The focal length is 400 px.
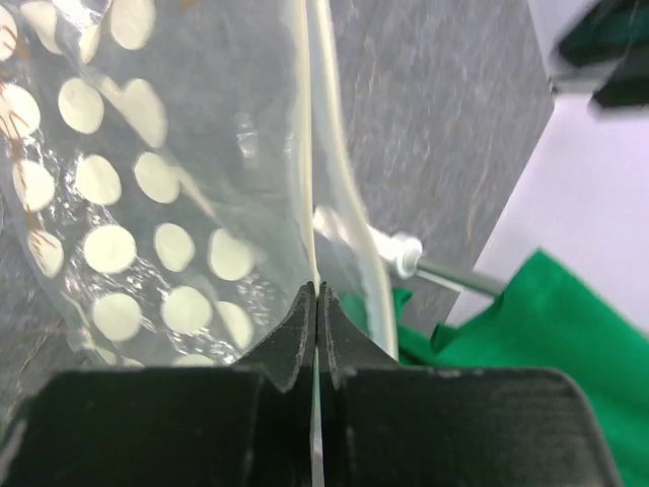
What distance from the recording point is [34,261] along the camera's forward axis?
0.281 metres

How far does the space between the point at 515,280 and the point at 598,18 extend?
0.592 feet

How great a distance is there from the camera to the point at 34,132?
255 mm

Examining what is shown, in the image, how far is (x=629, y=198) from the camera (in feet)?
2.139

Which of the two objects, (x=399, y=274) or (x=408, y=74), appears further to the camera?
(x=399, y=274)

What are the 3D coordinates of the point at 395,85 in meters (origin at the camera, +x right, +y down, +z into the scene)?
(0.088, -0.191, 0.474)

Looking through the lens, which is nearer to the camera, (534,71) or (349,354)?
(349,354)

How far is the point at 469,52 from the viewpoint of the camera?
0.552 m

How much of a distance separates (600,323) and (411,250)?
0.299m

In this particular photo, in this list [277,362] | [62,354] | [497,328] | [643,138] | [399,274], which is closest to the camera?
[277,362]

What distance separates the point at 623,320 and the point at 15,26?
41.0cm

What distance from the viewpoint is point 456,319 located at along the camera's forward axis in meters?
0.720

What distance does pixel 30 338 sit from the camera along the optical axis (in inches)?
11.53

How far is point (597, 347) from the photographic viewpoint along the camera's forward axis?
0.769 feet

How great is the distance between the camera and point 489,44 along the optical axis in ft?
1.899

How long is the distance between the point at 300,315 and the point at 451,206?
55.7 centimetres

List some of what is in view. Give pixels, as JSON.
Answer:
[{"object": "zipper", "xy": [306, 122]}, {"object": "dotted bag", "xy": [123, 203]}]

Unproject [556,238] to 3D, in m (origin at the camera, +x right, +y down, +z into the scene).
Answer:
(0.408, -0.010, 0.686)
